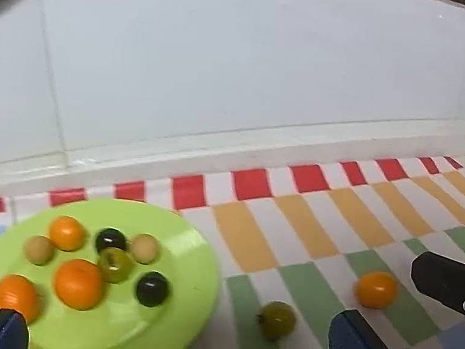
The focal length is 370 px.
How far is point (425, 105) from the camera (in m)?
0.450
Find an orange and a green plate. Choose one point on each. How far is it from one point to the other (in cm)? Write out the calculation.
Orange: pixel (79, 284), depth ≈ 26.9 cm
Green plate: pixel (106, 347), depth ≈ 25.4 cm
Offset across the image ≈ 4.9 cm
Depth offset = 26.9 - 25.4 = 1.5 cm
Distance = √(offset across the image² + depth offset²) = √(4.9² + 1.5²) = 5.1 cm
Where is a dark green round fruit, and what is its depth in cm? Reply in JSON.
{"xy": [153, 287], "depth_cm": 27.6}
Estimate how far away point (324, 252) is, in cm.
33.3
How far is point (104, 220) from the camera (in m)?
0.367
